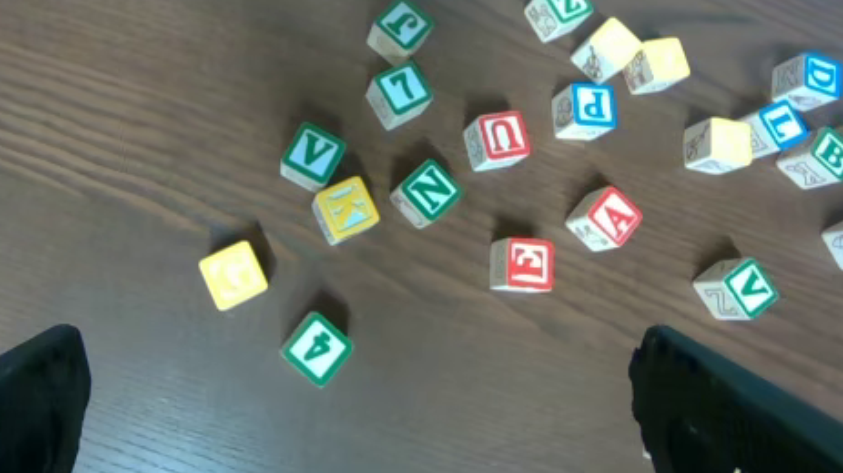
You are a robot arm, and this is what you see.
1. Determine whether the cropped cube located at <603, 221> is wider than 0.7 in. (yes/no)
Yes.
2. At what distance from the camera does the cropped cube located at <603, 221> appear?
That's 0.374 m.
